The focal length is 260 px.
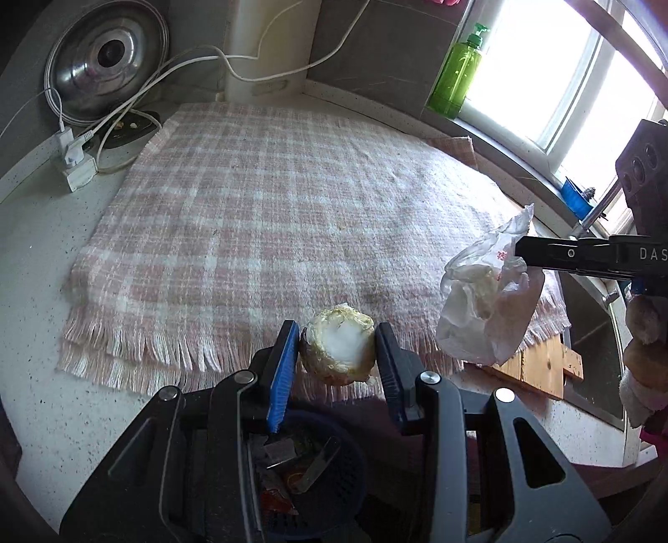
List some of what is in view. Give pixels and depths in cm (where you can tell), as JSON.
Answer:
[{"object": "basket", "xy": [334, 480]}, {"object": "firm corn cob", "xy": [339, 351], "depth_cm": 10.4}, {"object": "bag", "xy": [484, 301], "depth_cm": 13.1}, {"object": "checked cloth", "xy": [259, 201], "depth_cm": 26.9}]

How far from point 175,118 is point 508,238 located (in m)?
0.512

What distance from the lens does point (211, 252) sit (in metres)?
0.212

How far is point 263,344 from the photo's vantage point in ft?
0.597

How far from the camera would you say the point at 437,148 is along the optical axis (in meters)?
0.539

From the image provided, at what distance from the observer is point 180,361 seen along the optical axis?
0.154m

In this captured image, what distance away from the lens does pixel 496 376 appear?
0.208m

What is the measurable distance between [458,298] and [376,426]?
4.41 inches

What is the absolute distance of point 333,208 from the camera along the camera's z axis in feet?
0.944

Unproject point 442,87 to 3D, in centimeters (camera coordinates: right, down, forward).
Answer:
(27.1, -44.5, 49.3)

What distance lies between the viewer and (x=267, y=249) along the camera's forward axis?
231mm

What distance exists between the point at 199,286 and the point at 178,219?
0.088 meters

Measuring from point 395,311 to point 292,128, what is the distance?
366 millimetres

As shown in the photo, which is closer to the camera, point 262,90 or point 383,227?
point 383,227

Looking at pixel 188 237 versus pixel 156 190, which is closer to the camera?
pixel 188 237

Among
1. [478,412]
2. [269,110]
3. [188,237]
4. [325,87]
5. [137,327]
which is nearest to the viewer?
[478,412]

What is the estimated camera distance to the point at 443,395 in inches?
2.53

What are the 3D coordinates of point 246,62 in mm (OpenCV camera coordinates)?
(-172, -399, 369)
